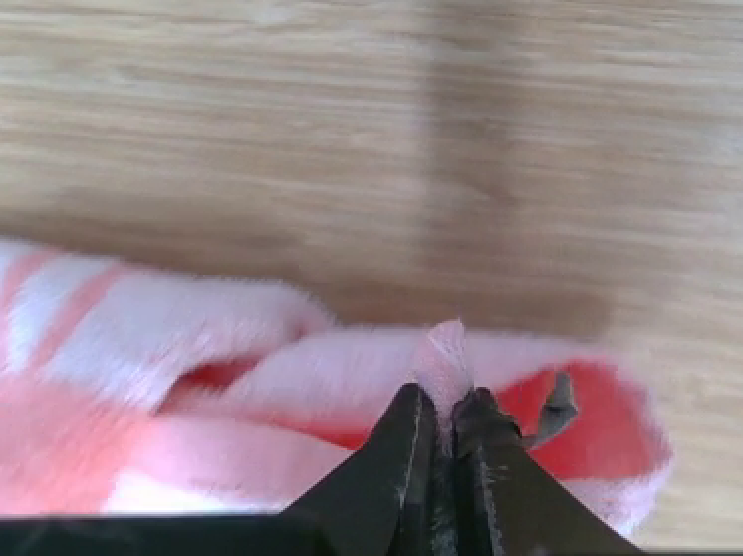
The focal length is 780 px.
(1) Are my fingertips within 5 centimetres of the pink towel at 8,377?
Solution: no
